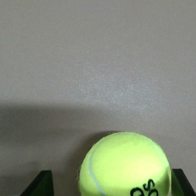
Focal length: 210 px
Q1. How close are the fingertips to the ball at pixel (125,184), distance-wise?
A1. Something like 1.5 in.

